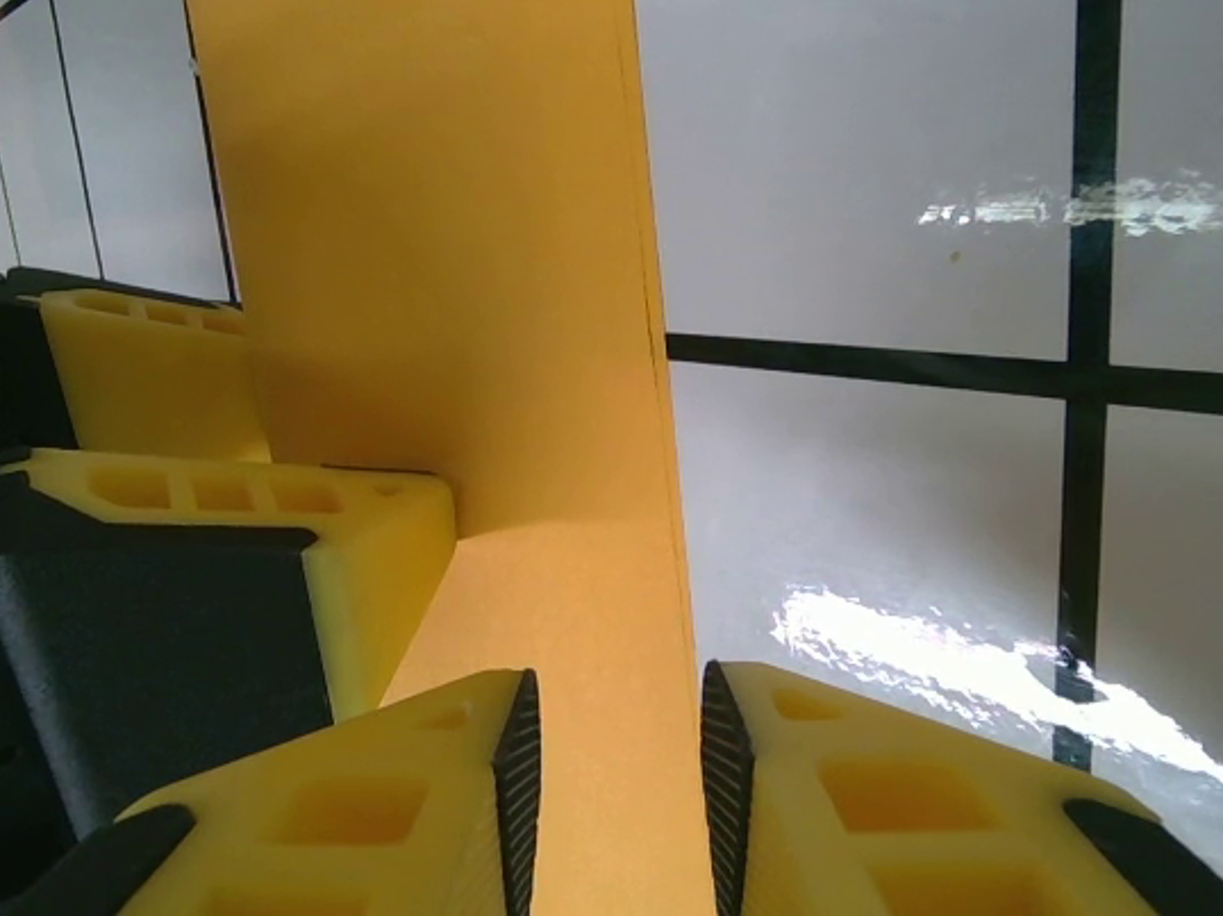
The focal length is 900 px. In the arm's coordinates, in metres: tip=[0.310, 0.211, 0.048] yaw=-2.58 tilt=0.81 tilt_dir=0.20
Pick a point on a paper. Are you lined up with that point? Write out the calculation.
Paper: at (423, 92)
Where the gripper would land if lowered vertically: (818, 595)
Error right in the picture ≈ -0.070 m
Error up in the picture ≈ 0.070 m
Picture right, in the arm's axes = (cos(yaw), sin(yaw)) = (cos(-2.58), sin(-2.58)) = (-0.846, -0.533)
Picture up, in the arm's axes = (-sin(yaw), cos(yaw)) = (0.533, -0.846)
Move = error right × picture right + error up × picture up = -0.070 × (-0.846, -0.533) + 0.070 × (0.533, -0.846) = (0.097, -0.022) m
Goal = tip + move = (0.310, 0.211) + (0.097, -0.022) = (0.407, 0.189) m
Length of the move = √(0.097² + (-0.022)²) = 0.099 m
Lined up (within 0.02 m)? 0.099 ≥ 0.02, so no
